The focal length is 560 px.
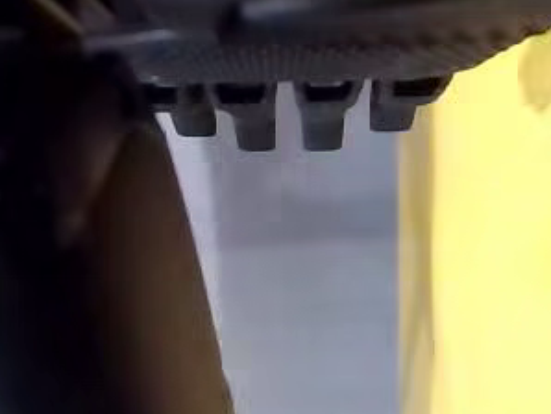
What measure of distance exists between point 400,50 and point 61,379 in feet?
0.193

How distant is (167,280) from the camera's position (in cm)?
7.3

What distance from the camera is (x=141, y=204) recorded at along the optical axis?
6.7cm

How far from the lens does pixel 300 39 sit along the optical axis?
0.071 metres

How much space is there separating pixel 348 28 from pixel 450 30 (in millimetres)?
13

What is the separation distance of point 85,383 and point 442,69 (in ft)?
0.218

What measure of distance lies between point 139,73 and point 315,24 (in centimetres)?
2.6

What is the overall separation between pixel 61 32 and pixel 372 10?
1.41 inches

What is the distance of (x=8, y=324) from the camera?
4.8 cm

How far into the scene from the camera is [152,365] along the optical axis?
2.57 inches

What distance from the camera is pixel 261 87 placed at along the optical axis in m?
0.128

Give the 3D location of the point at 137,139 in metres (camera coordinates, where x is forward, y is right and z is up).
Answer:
(0.068, -0.017, 0.008)

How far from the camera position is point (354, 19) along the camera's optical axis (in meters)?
0.067

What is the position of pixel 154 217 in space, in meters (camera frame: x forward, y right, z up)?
(0.070, -0.015, -0.001)

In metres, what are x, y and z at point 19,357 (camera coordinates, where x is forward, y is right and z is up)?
(0.050, -0.023, -0.014)

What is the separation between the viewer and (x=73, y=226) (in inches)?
2.13

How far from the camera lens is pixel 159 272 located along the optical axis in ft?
0.233
